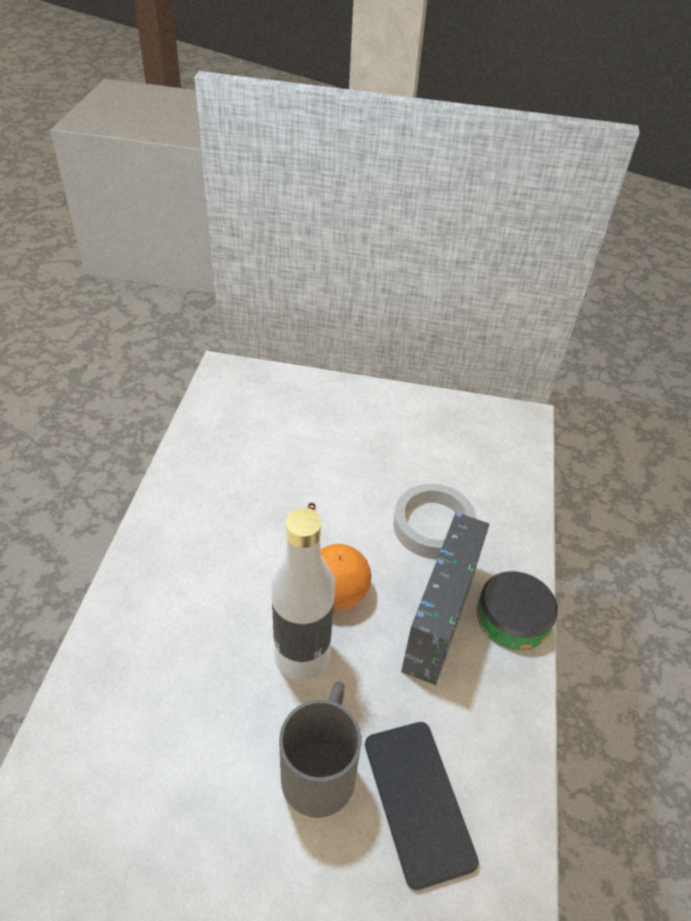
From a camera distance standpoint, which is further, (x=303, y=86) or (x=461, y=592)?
(x=303, y=86)

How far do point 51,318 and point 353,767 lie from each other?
7.242 feet

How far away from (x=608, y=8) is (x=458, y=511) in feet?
9.806

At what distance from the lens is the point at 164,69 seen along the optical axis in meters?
2.639

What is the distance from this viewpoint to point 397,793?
27.61 inches

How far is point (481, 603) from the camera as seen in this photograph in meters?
0.819

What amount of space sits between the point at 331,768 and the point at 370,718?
6.5cm

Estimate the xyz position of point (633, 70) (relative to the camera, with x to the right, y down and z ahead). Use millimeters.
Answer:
(1209, -1636, 3137)

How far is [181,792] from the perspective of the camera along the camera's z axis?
70.0 cm

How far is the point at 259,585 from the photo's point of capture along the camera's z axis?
0.858 meters

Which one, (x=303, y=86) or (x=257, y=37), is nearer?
(x=303, y=86)

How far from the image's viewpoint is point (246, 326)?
1.206 meters

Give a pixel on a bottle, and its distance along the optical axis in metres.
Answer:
(302, 600), 0.675 metres

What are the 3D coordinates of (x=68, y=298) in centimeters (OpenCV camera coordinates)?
(-94.6, -55.5, 255.7)

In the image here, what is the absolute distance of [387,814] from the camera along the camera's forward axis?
68.9 centimetres

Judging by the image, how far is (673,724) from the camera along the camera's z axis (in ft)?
5.339

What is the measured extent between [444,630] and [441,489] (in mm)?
251

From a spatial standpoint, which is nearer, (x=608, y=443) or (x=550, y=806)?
(x=550, y=806)
